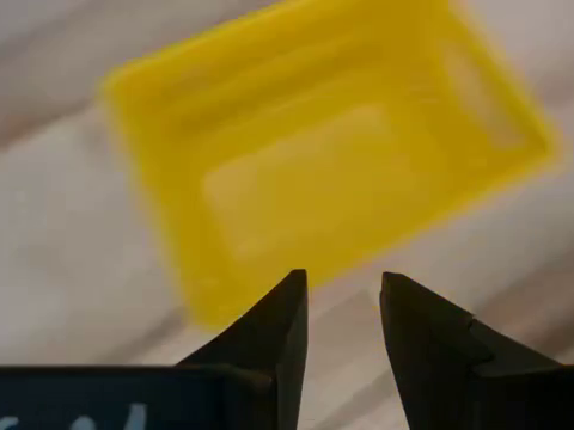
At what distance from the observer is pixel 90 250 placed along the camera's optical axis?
233 mm

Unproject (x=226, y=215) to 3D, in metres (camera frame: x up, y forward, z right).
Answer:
(0.000, 0.242, -0.037)

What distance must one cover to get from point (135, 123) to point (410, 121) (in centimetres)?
16.7

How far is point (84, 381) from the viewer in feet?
0.117

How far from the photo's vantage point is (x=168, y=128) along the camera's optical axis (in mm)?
227

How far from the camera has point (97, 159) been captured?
8.83 inches

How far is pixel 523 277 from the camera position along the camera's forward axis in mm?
289

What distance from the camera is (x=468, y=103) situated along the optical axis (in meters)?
0.251

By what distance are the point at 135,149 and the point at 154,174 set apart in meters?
0.017

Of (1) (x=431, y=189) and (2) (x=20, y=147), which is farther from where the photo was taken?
(1) (x=431, y=189)

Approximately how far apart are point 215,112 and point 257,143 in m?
0.030

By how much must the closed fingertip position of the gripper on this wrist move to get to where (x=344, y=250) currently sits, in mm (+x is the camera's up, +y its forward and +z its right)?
(-4, 149, 21)

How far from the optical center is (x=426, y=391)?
0.245 ft

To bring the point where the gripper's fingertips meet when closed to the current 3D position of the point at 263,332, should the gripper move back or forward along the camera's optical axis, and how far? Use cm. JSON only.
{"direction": "back", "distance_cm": 4.0}

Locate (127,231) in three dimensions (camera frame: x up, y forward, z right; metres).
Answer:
(-0.010, 0.235, -0.094)

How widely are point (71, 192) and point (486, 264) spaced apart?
11.06 inches

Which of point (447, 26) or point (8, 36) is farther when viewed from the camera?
point (447, 26)

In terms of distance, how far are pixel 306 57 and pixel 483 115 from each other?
12.6 centimetres

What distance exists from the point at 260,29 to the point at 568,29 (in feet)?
0.703

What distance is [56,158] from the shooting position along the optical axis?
22.1 centimetres

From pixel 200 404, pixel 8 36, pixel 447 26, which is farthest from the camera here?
pixel 447 26

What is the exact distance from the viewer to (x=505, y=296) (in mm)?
290

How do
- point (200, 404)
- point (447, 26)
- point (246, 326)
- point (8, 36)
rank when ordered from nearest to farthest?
point (200, 404), point (246, 326), point (8, 36), point (447, 26)

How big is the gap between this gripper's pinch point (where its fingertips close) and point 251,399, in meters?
0.069

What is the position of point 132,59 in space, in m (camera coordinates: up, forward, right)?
(0.085, 0.217, -0.084)

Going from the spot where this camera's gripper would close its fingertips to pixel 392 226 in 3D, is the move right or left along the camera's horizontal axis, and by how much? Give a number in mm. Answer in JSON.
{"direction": "right", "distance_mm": 54}

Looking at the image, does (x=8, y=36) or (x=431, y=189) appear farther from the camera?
(x=431, y=189)
